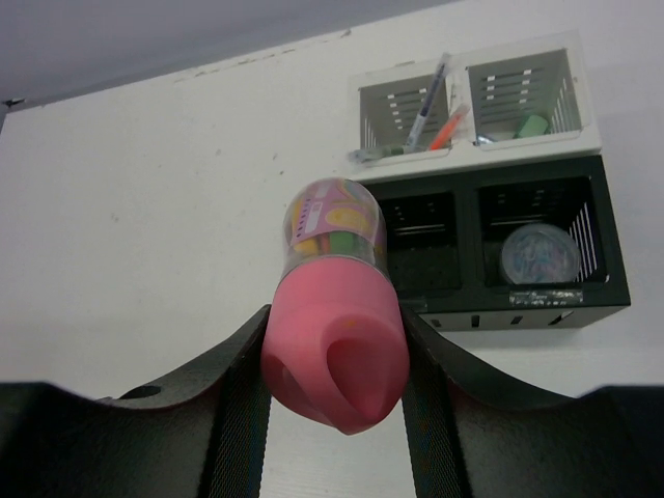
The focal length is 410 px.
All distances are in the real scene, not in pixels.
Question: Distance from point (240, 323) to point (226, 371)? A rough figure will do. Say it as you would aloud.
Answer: sixteen inches

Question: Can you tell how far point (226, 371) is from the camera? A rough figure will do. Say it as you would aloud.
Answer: three inches

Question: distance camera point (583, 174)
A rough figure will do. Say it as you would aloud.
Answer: eleven inches

